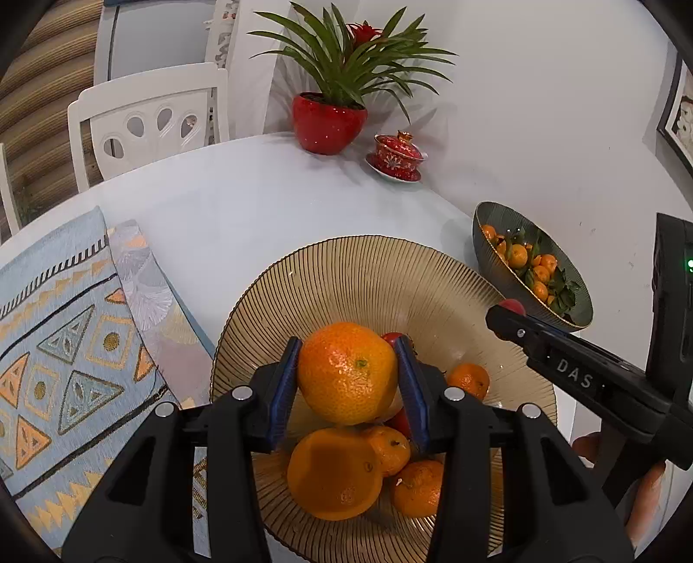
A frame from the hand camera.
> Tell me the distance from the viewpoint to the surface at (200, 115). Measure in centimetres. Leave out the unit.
45
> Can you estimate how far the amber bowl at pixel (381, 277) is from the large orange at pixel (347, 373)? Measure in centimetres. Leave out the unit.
16
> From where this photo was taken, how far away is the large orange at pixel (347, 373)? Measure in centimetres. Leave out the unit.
9
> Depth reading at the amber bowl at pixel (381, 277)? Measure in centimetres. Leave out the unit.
25
